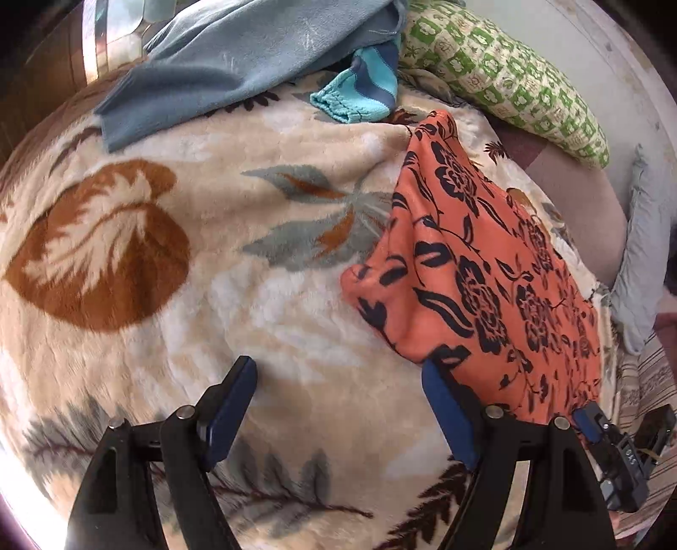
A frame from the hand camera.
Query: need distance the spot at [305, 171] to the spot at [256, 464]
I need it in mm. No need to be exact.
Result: 190 mm
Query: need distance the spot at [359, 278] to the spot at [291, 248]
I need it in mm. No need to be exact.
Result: 49 mm
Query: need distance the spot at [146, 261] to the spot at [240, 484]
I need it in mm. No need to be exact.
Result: 128 mm
